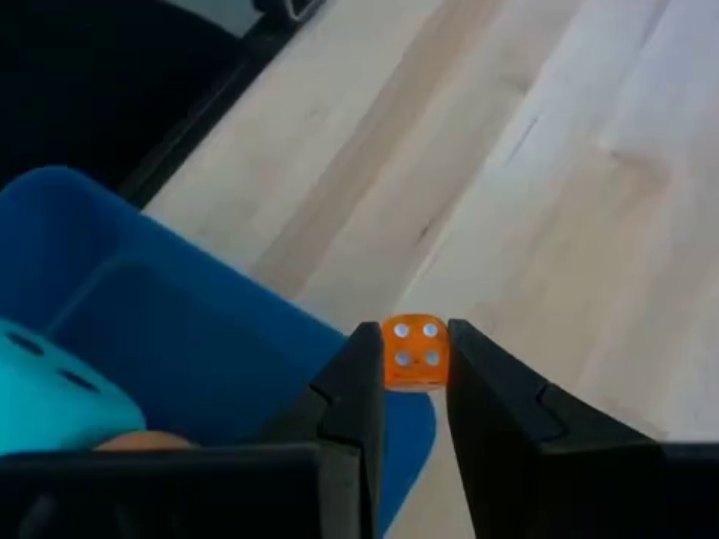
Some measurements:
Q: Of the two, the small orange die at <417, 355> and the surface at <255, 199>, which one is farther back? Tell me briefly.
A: The surface at <255, 199> is more distant.
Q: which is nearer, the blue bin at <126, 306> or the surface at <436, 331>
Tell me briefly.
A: The surface at <436, 331> is the nearer one.
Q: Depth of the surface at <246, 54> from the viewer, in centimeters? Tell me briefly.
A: Looks like 29cm.
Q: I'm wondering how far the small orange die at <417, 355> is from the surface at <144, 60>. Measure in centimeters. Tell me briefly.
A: I get 28cm.
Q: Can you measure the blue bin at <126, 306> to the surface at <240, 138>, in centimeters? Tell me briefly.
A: The distance is about 11cm.
